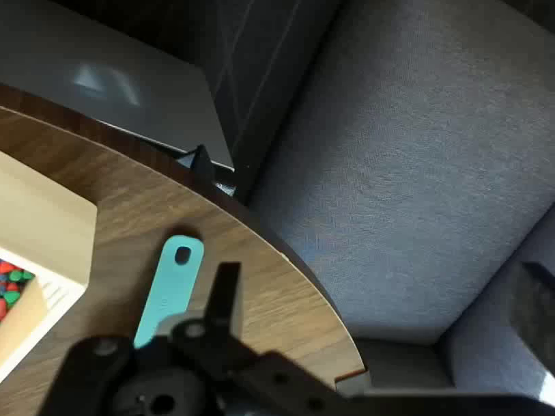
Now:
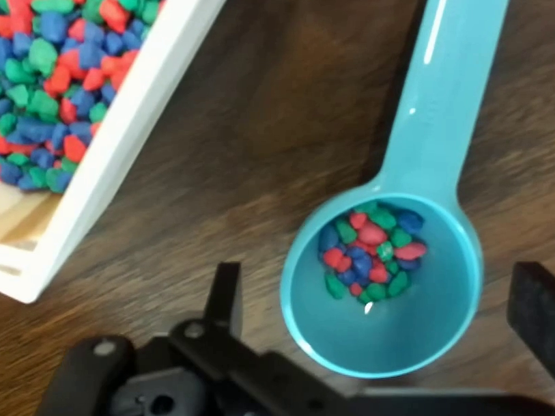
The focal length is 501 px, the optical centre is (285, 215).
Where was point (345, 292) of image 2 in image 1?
hidden
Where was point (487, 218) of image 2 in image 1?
hidden
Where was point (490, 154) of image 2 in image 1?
hidden
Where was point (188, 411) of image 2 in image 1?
on the gripper
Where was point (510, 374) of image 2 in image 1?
out of view
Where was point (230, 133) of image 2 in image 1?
hidden
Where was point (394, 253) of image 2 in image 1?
hidden
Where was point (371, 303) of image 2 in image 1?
hidden
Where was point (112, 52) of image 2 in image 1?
out of view
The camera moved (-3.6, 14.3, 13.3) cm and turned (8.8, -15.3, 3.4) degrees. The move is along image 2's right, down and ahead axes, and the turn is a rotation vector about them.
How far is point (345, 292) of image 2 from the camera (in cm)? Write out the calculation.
Same point in image 1: hidden, so can't triangulate
Depth ≈ 18.4 cm
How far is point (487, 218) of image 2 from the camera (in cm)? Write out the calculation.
Same point in image 1: hidden, so can't triangulate
Depth ≈ 18.0 cm
